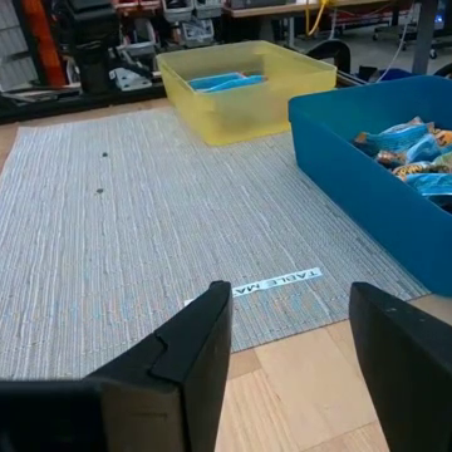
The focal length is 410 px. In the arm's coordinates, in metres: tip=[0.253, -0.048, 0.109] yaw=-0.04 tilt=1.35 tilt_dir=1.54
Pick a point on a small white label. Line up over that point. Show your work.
Small white label: pixel (276, 283)
Where the gripper would land: below the image
Error right in the image ≈ -0.003 m
Error up in the image ≈ 0.139 m
Image right, in the arm's axes = (cos(yaw), sin(yaw)) = (cos(-0.04), sin(-0.04)) = (0.999, -0.040)
Image up, in the arm's axes = (-sin(yaw), cos(yaw)) = (0.040, 0.999)
Move = error right · image right + error up · image up = -0.003 · (0.999, -0.040) + 0.139 · (0.040, 0.999) = (0.003, 0.139) m
New position = tip + move = (0.253, -0.048) + (0.003, 0.139) = (0.256, 0.091) m
Distance to move = √(0.003² + 0.139²) = 0.139 m
Lined up before the move (within 0.02 m)? 0.139 ≥ 0.02, so no
